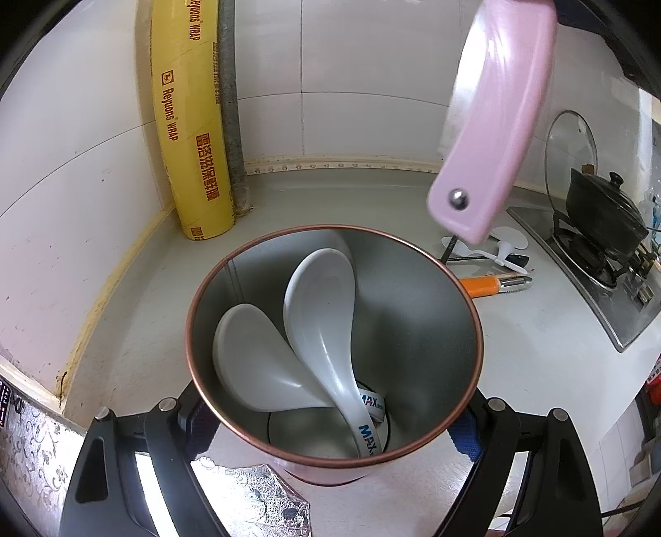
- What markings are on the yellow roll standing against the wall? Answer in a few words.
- red lettering and symbols
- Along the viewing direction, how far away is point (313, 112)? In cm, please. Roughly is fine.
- 37 centimeters
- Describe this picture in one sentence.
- A gripper is positioned around a metal container holding two white spoons on a pale kitchen counter, with a yellow roll of wrap standing against the wall and a dark pot on a gas stove to the right.
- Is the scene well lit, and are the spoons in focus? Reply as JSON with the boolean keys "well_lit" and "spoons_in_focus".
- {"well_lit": true, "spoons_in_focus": true}
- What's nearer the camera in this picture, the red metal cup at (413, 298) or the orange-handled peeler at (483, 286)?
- the red metal cup
